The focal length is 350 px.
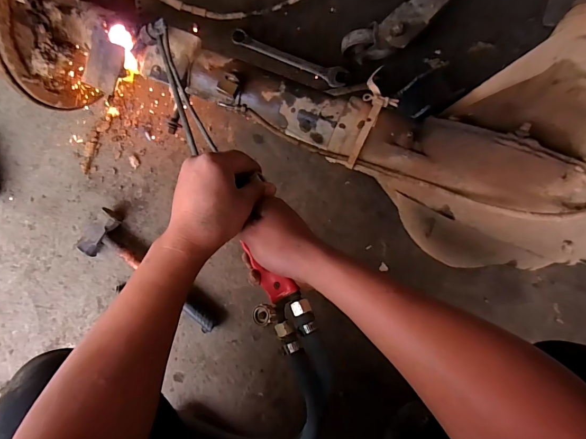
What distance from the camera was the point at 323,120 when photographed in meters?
0.508

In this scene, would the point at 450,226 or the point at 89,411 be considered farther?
the point at 450,226

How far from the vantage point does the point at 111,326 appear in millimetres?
279

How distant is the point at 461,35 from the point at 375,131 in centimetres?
35.6

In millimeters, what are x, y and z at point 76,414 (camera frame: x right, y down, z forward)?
(-160, 144, 241)

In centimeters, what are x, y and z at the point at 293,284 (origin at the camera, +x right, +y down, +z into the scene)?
(-0.2, 6.9, 37.8)

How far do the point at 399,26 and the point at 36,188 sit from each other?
0.778 meters

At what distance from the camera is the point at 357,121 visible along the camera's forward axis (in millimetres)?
492

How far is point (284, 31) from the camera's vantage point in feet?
2.346

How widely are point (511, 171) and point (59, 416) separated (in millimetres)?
471

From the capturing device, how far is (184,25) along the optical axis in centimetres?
72.9

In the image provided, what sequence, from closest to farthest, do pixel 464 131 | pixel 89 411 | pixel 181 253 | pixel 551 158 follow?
pixel 89 411 → pixel 181 253 → pixel 551 158 → pixel 464 131

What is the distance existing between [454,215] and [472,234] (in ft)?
0.098

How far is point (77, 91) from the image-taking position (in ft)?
1.997

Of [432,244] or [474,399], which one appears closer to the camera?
[474,399]

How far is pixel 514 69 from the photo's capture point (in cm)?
48.8

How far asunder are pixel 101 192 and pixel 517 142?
700 mm

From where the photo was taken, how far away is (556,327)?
642 millimetres

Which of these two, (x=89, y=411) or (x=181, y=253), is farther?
(x=181, y=253)

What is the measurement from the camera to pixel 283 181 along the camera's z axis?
703 millimetres

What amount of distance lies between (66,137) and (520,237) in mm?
809

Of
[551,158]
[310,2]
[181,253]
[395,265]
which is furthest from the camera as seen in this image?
[310,2]

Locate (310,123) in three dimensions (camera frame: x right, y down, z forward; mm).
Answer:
(22, -138, 514)
